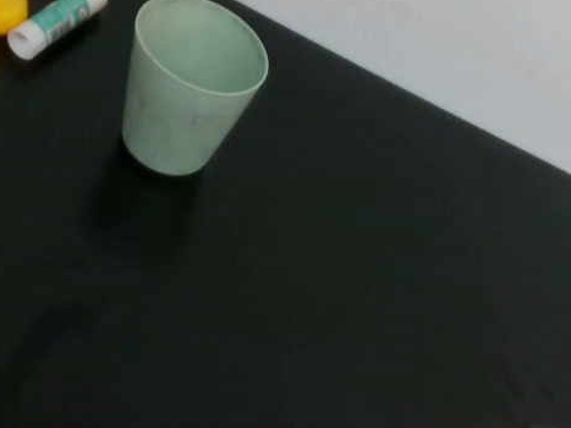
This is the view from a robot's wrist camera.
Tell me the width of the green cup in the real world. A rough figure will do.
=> 8 cm.
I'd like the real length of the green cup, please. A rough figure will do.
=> 12 cm.
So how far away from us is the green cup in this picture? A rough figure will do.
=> 46 cm.
